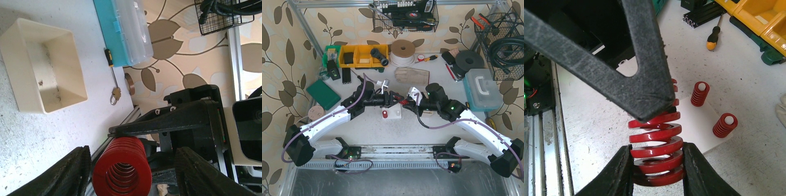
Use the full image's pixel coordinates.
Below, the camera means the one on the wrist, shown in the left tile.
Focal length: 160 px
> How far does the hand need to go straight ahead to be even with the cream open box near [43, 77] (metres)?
Close to 0.236 metres.
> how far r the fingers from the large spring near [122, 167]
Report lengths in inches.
It's 0.5 inches.
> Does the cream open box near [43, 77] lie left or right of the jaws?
Left, judging by the image.
